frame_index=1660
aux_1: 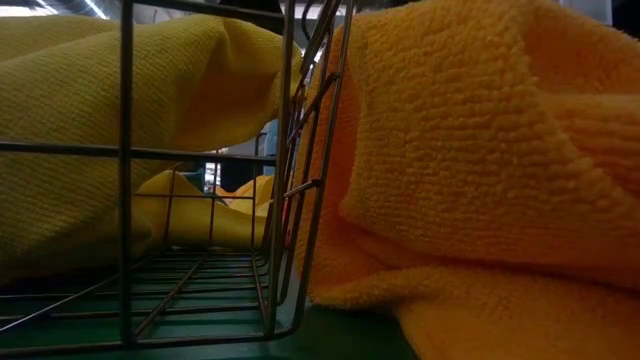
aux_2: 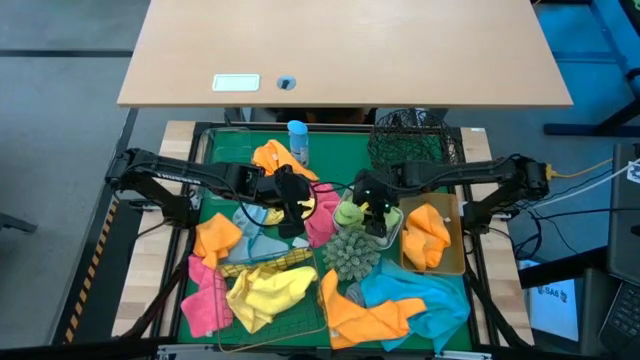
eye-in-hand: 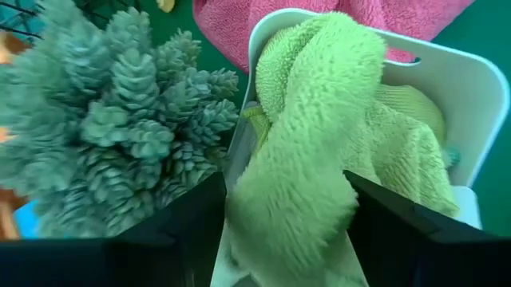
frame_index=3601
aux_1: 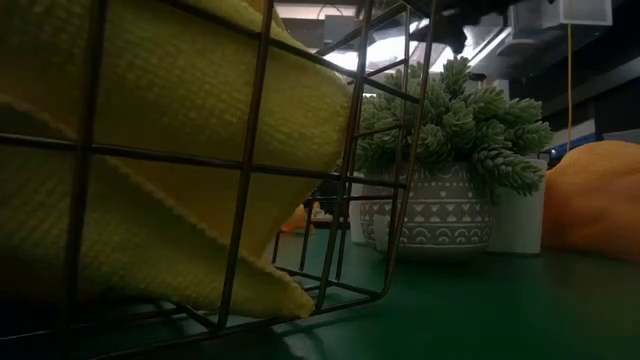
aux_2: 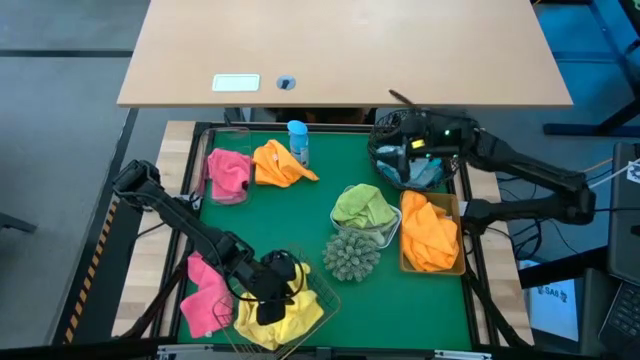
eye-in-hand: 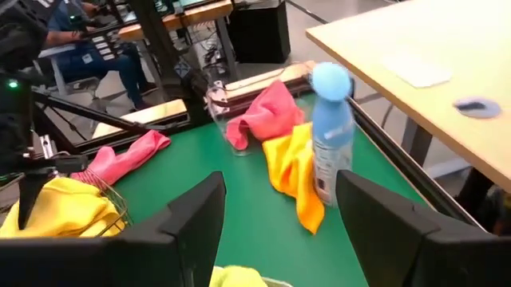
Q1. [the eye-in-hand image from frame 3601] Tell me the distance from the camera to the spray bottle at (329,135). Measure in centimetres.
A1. roughly 35.8 cm

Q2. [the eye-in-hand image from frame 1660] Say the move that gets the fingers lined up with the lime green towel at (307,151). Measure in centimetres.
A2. right: 0.6 cm / up: 2.5 cm

